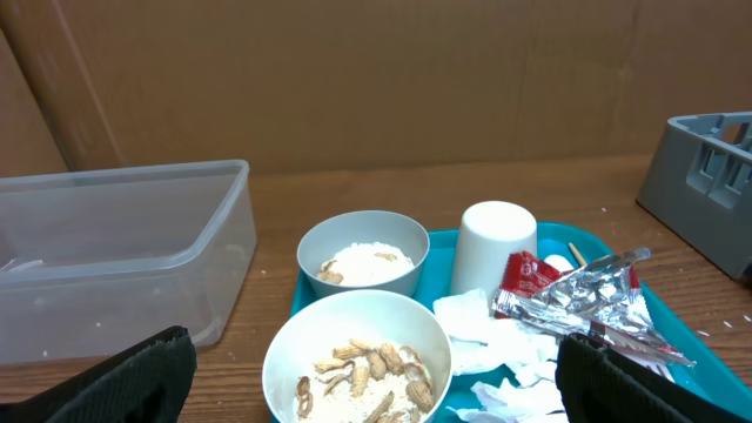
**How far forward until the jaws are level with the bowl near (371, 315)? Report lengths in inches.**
6.2 inches.

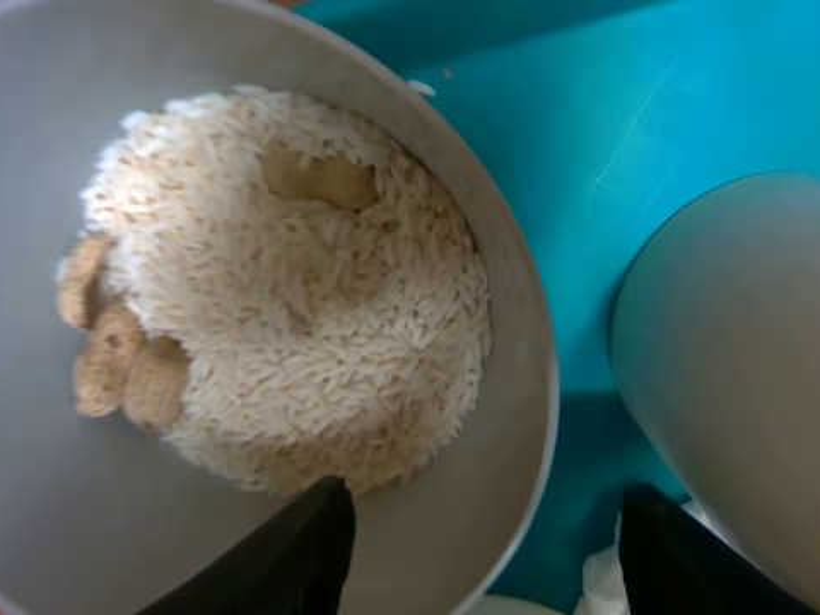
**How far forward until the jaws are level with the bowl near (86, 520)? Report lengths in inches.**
0.5 inches.

